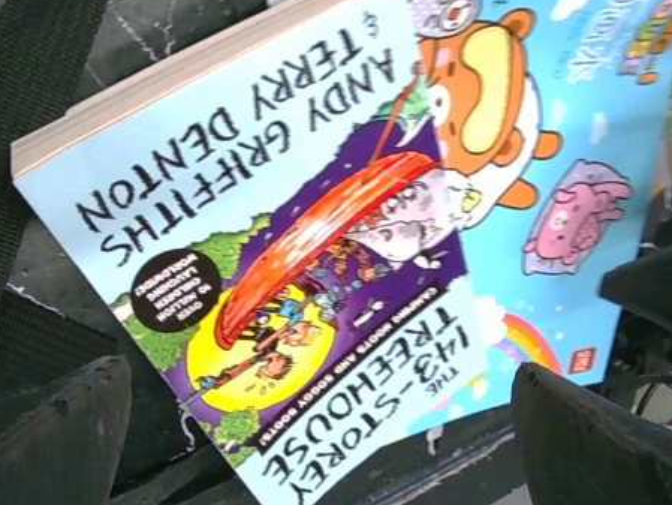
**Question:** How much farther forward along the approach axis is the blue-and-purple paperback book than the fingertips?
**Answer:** 79 mm

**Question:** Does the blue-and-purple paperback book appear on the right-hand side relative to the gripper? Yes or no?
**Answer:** no

